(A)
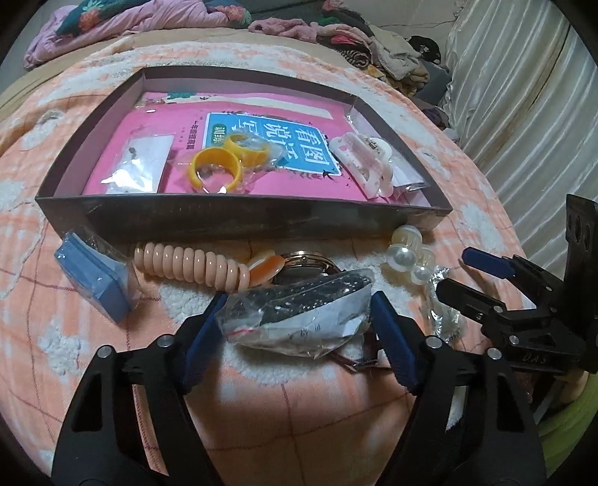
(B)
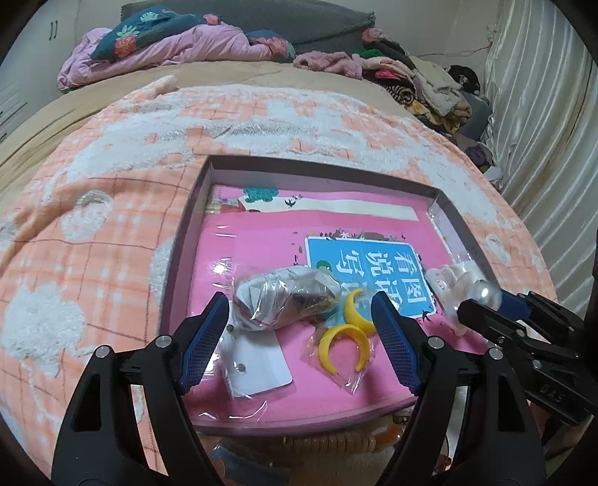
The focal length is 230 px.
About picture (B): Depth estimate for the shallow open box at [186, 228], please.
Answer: 15.6 cm.
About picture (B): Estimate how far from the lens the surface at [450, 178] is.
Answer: 42.1 cm.
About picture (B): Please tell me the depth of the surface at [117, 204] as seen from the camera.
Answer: 18.3 cm.
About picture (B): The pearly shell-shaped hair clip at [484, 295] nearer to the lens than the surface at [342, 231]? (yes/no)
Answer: Yes.
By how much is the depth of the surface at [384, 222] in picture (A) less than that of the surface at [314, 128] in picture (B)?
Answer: 24.2 cm.
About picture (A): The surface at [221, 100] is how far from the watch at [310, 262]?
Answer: 22.2 cm.
